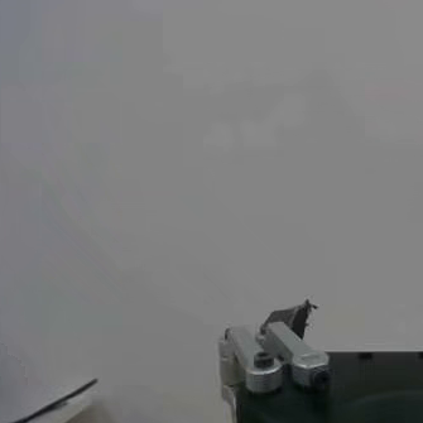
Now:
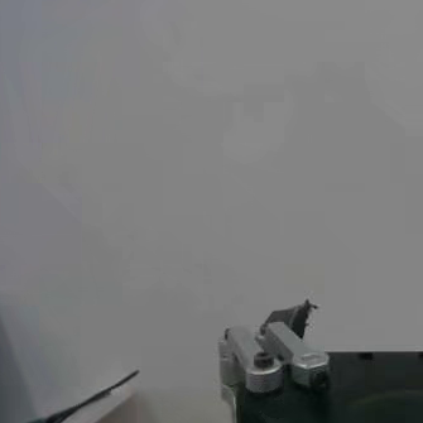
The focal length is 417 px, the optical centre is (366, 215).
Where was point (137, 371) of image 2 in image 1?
[95, 380]
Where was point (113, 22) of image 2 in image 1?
[77, 18]
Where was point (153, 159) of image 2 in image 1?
[118, 161]
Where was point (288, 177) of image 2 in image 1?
[258, 182]
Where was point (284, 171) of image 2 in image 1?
[254, 175]
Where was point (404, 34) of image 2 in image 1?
[377, 42]
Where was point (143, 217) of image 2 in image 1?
[107, 220]
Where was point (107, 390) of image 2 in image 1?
[63, 400]
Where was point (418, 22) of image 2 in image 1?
[391, 29]
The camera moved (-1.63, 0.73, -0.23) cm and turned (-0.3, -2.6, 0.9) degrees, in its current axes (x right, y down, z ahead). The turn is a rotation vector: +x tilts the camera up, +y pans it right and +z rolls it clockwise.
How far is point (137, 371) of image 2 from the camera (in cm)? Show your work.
Same point in image 1: (95, 380)
Lens distortion: too large to triangulate
Depth by eye ≈ 67.8 cm
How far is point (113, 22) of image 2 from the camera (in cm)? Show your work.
Same point in image 1: (77, 18)
Lens distortion: too large to triangulate
Depth by eye ≈ 63.3 cm
